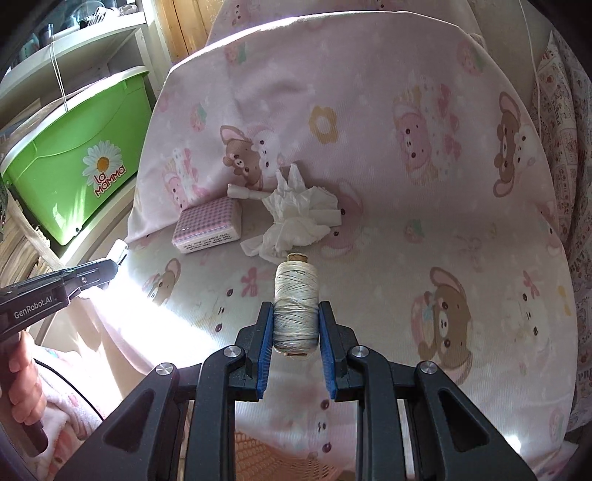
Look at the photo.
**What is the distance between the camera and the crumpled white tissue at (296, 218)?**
20.4 cm

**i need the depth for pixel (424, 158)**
16.0 cm

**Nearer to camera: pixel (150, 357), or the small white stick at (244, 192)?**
pixel (150, 357)

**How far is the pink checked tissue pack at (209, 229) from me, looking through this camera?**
21.7 cm

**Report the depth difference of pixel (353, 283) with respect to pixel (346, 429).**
7.2 cm

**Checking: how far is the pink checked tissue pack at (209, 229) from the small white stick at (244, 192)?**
5.5 cm

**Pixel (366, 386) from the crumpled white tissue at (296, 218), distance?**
16.2 cm

